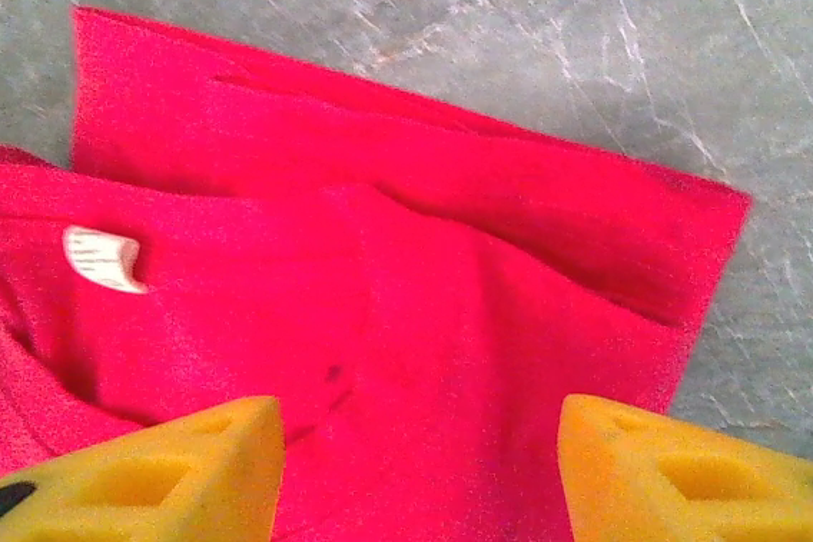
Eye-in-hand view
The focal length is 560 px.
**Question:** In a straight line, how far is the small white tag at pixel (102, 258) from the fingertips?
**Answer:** About 11.3 centimetres.

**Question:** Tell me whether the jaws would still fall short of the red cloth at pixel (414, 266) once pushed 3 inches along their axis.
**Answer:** No.

